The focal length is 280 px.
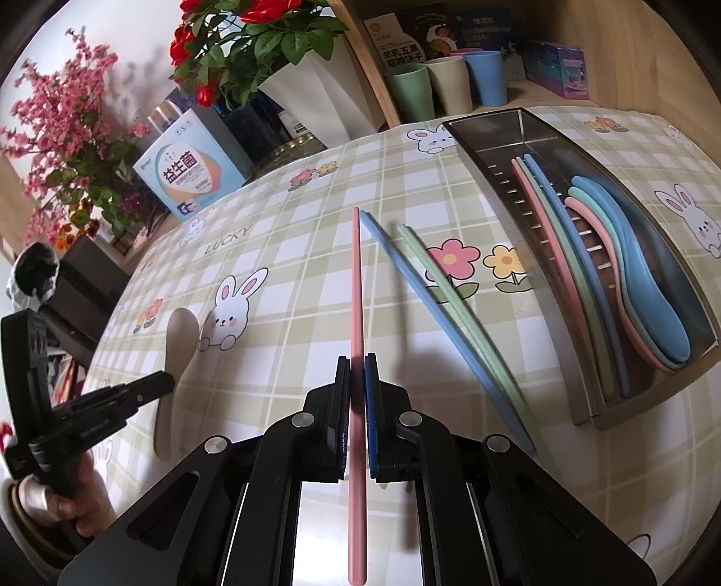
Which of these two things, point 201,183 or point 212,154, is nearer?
point 212,154

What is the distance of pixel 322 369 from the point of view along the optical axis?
0.565 feet

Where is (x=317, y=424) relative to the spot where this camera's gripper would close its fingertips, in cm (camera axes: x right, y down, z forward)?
(-1.3, 0.1, -5.3)

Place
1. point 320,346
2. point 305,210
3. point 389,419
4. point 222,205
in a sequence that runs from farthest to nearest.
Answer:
point 222,205 → point 305,210 → point 320,346 → point 389,419

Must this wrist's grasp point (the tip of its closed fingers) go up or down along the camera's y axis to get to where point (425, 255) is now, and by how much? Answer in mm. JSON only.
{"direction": "up", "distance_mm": 67}

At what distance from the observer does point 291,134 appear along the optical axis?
63.5cm

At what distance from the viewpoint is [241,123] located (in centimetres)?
54.9

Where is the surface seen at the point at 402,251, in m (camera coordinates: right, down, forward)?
(0.035, -0.036, 0.205)

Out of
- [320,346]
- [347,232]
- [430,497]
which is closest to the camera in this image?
[430,497]

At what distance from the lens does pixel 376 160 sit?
1.038ft

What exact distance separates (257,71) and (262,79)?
0.031m

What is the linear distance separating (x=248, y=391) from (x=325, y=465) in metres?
0.142

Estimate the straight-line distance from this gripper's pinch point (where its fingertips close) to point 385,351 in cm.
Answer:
3.7

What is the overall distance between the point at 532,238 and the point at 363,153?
29.1 cm

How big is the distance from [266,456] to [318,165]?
0.399m

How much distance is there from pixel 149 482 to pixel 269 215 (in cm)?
34.3

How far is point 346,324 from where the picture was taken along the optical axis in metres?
0.186

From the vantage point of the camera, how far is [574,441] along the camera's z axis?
0.088 metres

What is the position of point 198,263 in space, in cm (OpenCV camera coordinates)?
(-22.7, -5.2, 35.8)

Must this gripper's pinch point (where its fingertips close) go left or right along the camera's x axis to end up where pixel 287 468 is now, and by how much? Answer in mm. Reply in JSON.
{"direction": "left", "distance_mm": 18}

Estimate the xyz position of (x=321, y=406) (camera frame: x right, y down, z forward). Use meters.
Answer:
(-0.011, 0.035, 0.087)

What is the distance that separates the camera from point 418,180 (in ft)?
0.832

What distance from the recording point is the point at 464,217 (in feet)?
0.657

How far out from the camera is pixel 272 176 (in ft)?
1.432

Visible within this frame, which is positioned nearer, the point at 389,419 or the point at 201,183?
the point at 389,419

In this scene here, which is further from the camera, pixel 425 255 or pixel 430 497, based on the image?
pixel 425 255

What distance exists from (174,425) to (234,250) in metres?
0.219
